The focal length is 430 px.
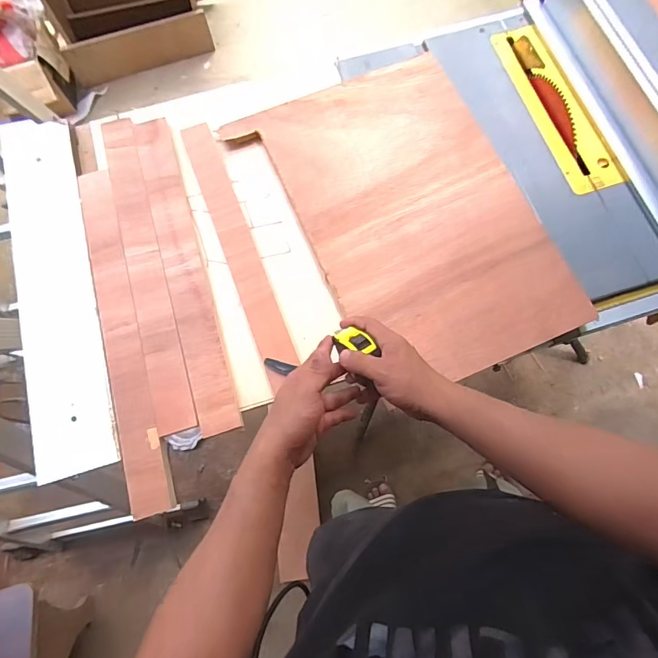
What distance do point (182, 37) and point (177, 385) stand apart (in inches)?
75.93

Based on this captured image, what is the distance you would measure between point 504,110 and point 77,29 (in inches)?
75.15

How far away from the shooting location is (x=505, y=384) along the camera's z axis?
4.630ft

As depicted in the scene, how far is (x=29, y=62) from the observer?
1564mm

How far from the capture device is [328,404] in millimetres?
498

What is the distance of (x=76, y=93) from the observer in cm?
186.3

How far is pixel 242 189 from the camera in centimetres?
71.0

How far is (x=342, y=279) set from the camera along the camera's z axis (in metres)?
0.632

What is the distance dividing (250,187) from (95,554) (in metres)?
1.279

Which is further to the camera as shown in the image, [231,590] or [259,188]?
[259,188]

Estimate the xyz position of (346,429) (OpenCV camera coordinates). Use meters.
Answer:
(0.056, 0.324, 1.386)

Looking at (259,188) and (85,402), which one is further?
(259,188)

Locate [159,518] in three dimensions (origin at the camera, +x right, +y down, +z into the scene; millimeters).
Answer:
(-521, 583, 1319)

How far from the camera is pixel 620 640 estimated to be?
0.682 ft

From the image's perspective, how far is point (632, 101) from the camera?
0.672m

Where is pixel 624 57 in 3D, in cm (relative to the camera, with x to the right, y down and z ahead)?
(46.3, -42.5, 67.1)

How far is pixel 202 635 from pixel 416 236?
1.787 feet

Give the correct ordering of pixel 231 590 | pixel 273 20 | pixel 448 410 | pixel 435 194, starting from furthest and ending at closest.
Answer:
pixel 273 20, pixel 435 194, pixel 448 410, pixel 231 590

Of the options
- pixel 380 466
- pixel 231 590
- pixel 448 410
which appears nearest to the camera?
pixel 231 590

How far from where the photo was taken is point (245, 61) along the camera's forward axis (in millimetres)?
1917

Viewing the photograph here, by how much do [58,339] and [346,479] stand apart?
995 mm

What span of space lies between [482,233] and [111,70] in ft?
6.455
